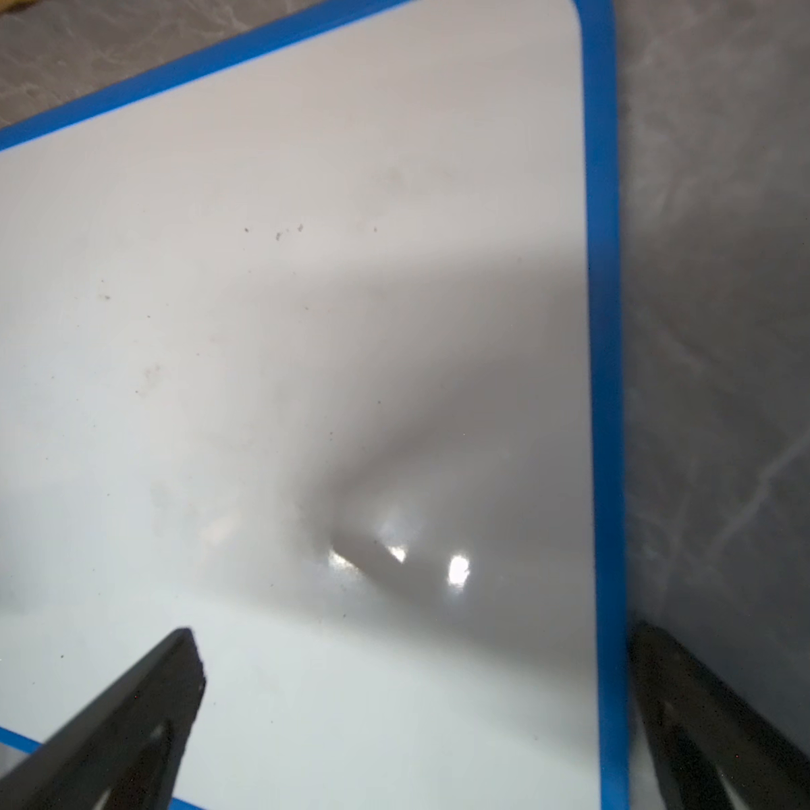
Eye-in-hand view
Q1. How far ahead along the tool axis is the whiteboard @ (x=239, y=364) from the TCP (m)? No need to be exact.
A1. About 0.06 meters.

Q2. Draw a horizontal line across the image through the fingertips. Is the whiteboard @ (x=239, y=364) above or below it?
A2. Above.

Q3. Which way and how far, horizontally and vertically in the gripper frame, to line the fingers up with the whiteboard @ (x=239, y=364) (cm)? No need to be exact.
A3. 5 centimeters left; 4 centimeters up.

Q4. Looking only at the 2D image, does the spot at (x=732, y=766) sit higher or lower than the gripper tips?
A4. Lower.

